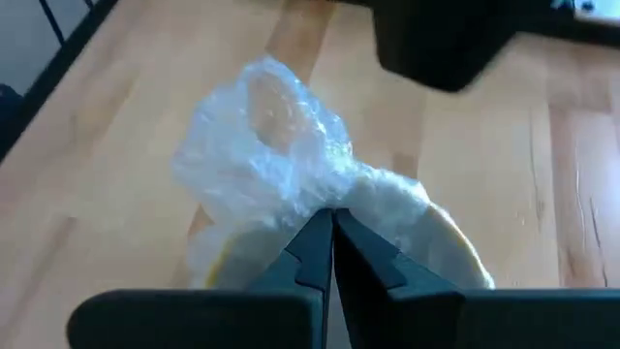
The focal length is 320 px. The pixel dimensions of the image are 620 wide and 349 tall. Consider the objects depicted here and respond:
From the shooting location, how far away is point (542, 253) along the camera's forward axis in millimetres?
175

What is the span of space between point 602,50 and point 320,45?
0.663 feet

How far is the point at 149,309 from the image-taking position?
3.4 cm

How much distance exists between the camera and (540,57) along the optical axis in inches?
8.67

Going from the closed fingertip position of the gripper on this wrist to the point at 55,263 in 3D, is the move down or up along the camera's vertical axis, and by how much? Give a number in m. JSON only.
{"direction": "down", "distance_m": 0.031}

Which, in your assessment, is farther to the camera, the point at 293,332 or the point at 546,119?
the point at 546,119

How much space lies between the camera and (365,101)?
21.5cm

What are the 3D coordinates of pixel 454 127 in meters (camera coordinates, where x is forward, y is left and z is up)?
(0.205, -0.095, 0.032)

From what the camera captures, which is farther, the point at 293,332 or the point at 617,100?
the point at 617,100

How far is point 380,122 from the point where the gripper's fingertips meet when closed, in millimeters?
119

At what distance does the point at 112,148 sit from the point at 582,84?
1.034ft

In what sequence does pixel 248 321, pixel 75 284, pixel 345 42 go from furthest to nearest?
pixel 345 42 > pixel 75 284 > pixel 248 321

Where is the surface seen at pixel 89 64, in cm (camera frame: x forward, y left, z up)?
(22.7, 16.1, 8.1)

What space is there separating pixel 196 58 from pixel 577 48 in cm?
27.6

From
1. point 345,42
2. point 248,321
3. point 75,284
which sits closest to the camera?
point 248,321

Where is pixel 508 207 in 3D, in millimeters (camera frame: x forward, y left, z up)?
(185, -118, -19)

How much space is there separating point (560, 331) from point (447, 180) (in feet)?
0.55

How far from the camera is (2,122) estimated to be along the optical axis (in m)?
0.21

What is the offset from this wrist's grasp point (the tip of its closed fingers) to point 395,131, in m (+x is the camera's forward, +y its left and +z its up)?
(0.097, -0.046, 0.048)

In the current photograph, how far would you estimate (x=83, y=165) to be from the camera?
0.645 feet

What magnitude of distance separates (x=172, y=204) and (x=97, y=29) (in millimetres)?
163

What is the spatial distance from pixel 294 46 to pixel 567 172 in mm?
200

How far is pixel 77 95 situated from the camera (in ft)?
0.71

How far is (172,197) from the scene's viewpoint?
18.8 cm

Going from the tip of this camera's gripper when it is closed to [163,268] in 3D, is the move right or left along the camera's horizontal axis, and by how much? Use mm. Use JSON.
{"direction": "left", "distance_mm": 92}

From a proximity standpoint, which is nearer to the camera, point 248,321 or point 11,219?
point 248,321

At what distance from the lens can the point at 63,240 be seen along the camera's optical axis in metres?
0.18
